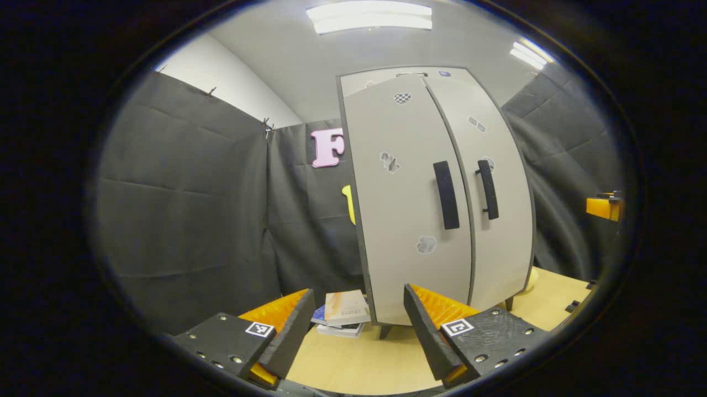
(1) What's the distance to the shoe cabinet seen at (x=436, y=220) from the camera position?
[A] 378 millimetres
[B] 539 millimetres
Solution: A
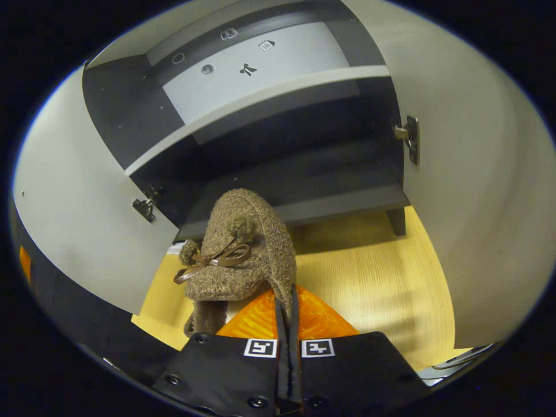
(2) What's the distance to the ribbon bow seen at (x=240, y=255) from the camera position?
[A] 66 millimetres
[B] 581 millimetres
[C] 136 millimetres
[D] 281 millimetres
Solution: C
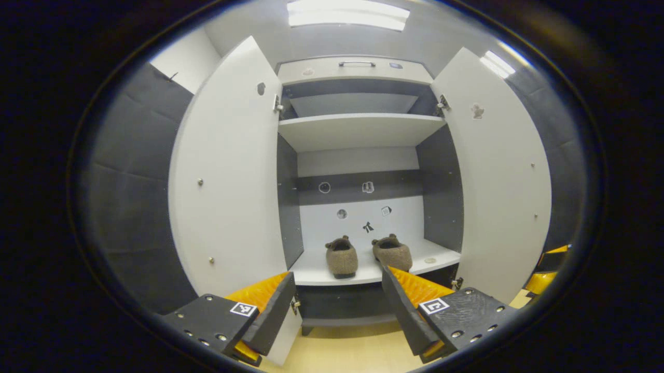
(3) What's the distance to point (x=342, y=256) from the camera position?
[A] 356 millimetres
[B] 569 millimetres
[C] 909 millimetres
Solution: A
